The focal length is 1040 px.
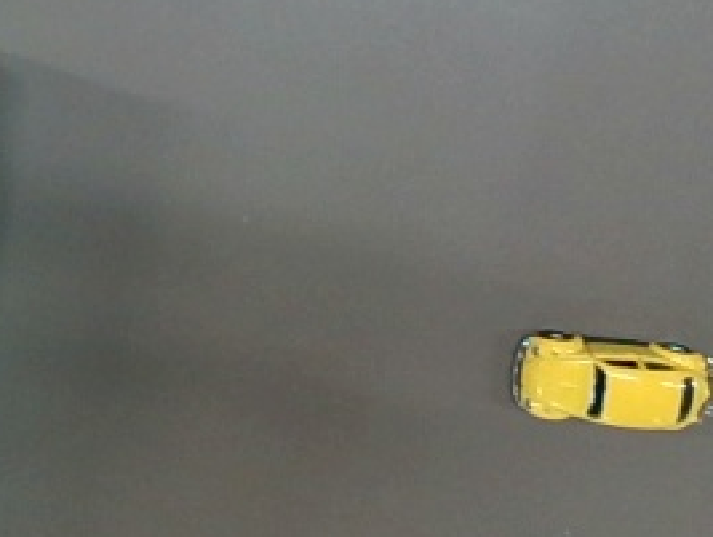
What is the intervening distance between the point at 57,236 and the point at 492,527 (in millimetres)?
308

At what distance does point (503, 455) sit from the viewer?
627mm

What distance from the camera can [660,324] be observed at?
2.008 feet

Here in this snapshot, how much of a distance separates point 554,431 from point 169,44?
12.42 inches

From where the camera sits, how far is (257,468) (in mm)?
622

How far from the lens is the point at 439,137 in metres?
0.582

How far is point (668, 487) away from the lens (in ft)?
2.082

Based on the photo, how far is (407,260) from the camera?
597 mm

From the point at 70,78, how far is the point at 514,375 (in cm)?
30.6

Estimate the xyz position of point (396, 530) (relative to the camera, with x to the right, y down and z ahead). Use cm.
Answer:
(2.3, 15.4, 63.4)

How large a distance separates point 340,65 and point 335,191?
7.1 cm

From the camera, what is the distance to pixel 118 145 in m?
0.575

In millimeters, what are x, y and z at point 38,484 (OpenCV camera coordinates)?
(-190, 128, 619)

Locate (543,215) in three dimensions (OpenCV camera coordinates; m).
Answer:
(0.105, -0.031, 0.594)

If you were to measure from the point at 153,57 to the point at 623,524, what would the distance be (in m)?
0.388

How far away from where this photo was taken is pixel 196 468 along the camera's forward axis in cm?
62.1

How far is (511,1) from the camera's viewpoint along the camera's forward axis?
56.5 centimetres

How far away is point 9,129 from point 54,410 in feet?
0.547
